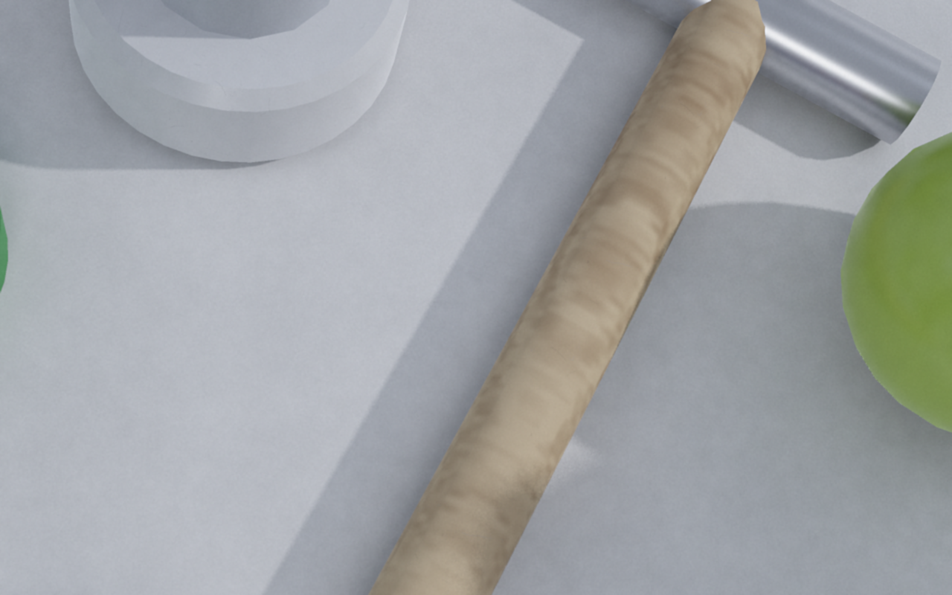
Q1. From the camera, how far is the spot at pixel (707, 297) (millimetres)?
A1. 415 mm

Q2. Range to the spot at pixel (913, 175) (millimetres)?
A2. 376 mm

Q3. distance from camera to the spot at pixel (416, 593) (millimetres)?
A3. 346 mm

